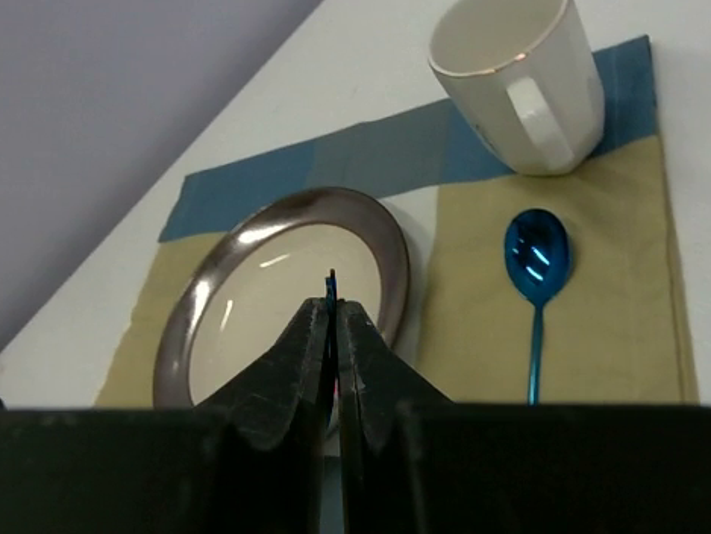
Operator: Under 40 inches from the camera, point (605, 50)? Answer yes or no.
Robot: yes
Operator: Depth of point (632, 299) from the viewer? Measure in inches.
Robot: Roughly 12.7 inches.
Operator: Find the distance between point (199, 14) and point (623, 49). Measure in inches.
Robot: My estimate is 19.4 inches.
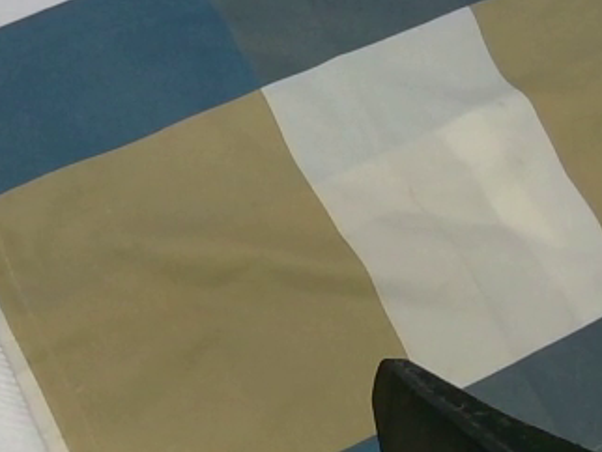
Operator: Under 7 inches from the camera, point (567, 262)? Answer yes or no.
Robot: no
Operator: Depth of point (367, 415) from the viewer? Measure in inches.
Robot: Roughly 14.6 inches.
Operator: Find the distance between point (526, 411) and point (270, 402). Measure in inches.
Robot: My estimate is 5.2 inches.
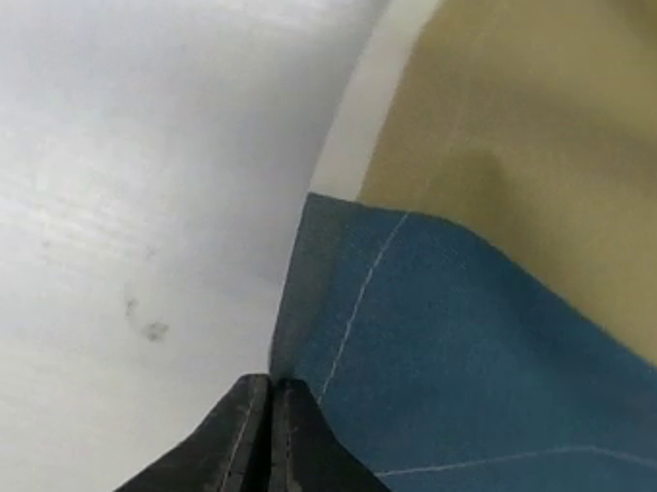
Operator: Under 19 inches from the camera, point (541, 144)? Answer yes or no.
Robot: yes
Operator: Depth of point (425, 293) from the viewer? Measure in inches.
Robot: Roughly 9.7 inches.
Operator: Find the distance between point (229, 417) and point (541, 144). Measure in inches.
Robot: My estimate is 6.0 inches.
